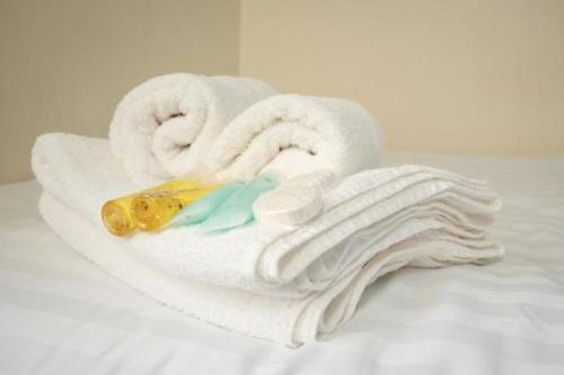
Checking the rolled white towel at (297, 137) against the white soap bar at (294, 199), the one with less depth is the white soap bar.
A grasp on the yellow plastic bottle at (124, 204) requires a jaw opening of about 2.8 cm.
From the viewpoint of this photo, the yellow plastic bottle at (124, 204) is 66.3 cm away.
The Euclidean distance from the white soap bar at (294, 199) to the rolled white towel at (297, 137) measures 18.0 cm.
